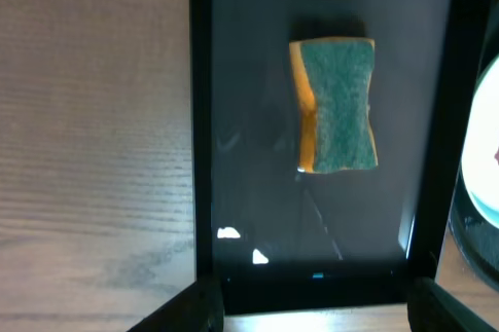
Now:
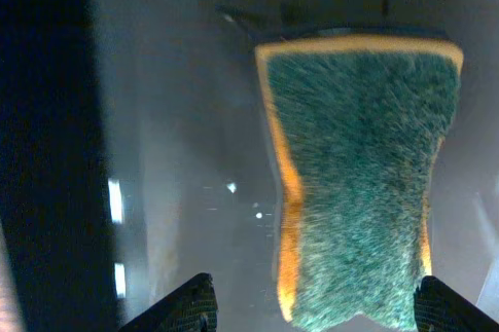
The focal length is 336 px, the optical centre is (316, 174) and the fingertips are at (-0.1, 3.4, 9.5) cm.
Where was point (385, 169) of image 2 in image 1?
[349, 89]
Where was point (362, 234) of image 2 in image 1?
[343, 120]
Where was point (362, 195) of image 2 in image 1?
[341, 102]
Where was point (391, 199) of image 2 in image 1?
[353, 102]
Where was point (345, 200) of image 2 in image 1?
[334, 105]
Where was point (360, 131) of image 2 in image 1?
[338, 74]
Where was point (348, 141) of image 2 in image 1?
[333, 79]
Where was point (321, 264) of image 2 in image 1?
[327, 134]
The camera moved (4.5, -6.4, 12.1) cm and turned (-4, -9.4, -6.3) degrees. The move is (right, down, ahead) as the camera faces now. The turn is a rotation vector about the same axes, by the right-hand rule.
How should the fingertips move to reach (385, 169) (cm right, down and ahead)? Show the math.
In image 1: (349, 89)
Lens distortion: small
Without the rotation = (349, 89) rotated by (4, 9.4, 6.3) degrees = (418, 68)
Disparity in y = 68 - 169 = -101 px
Pixels from centre = 68 - 174 = -106 px
Depth = (focal length * move down - pixels from centre * move ahead) / disparity = (336 * (-6.4) - (-106) * 12.1) / (-101) = (-2150.4 - (-1282.6)) / (-101) = -867.8 / (-101) = 8.6 cm
Right of the camera = (x - centre x) * depth / focal length = (385 - 316) * 8.6 / 336 = 1.8 cm
Down from the camera = (y - centre y) * depth / focal length = (169 - 174) * 8.6 / 336 = -0.1 cm
From the fingertips = (right, down, depth) - fingertips = (1.8, -0.1, 8.6) - (-0.1, 3.4, 9.5) = (1.9, -3.5, -0.9) cm
Between the fingers? no
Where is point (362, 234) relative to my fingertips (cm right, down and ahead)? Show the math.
In image 1: (343, 120)
Lens distortion: small
Without the rotation = (343, 120) rotated by (4, 9.4, 6.3) degrees = (408, 100)
Disparity in y = 100 - 234 = -134 px
Pixels from centre = 100 - 174 = -74 px
Depth = (focal length * move down - pixels from centre * move ahead) / disparity = (336 * (-6.4) - (-74) * 12.1) / (-134) = (-2150.4 - (-895.4)) / (-134) = -1255 / (-134) = 9.4 cm
Right of the camera = (x - centre x) * depth / focal length = (362 - 316) * 9.4 / 336 = 1.3 cm
Down from the camera = (y - centre y) * depth / focal length = (234 - 174) * 9.4 / 336 = 1.7 cm
From the fingertips = (right, down, depth) - fingertips = (1.3, 1.7, 9.4) - (-0.1, 3.4, 9.5) = (1.4, -1.7, -0.1) cm
Between the fingers? maybe
